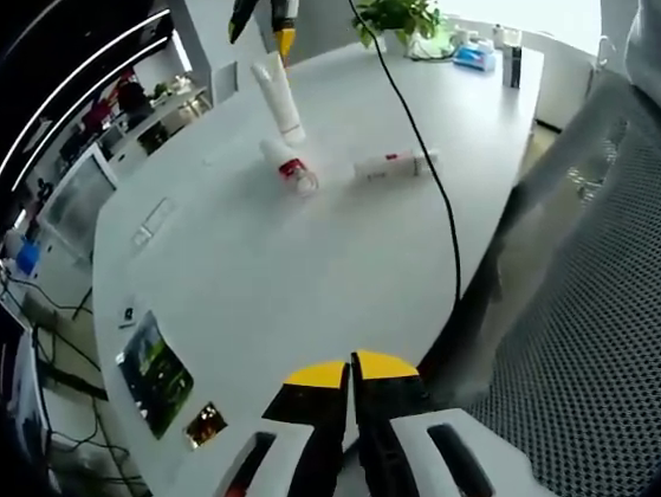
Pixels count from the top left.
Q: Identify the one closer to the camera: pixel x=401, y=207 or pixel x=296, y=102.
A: Pixel x=401, y=207
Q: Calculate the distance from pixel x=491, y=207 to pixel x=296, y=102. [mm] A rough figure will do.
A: About 587 mm
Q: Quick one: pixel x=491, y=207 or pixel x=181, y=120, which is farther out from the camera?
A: Pixel x=181, y=120
